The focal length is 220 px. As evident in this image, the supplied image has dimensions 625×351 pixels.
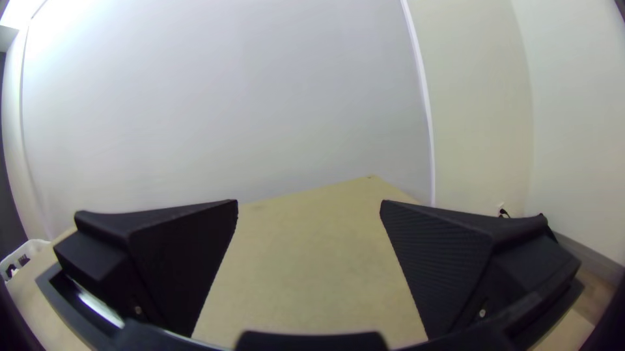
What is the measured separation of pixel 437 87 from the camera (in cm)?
65.2

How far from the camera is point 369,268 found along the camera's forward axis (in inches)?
9.76

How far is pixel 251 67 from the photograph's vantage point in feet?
1.87

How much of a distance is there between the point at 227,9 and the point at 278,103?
327 millimetres

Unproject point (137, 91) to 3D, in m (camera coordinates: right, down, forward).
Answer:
(-0.546, -0.177, 0.517)

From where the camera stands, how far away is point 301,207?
47.1 centimetres

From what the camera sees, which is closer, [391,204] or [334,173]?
[391,204]

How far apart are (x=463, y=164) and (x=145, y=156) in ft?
3.70

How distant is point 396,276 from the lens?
0.722 feet

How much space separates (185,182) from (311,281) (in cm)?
52.1

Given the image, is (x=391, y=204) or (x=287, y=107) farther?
(x=287, y=107)

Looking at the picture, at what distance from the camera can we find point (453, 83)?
0.66m

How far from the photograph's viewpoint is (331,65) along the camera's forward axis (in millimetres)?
605

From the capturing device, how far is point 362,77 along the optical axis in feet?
2.06

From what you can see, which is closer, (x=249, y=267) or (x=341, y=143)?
(x=249, y=267)

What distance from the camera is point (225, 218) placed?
87 mm

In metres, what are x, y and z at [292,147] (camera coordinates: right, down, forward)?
(-0.057, -0.003, 0.628)

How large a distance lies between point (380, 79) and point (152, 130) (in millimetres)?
715

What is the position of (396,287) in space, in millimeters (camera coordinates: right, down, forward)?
(94, 156, 203)

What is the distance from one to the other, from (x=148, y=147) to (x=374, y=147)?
71.0 centimetres

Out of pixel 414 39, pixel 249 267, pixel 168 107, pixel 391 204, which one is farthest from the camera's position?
pixel 414 39

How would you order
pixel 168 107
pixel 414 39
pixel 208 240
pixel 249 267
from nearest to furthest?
pixel 208 240
pixel 249 267
pixel 168 107
pixel 414 39

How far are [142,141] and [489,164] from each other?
4.396 ft
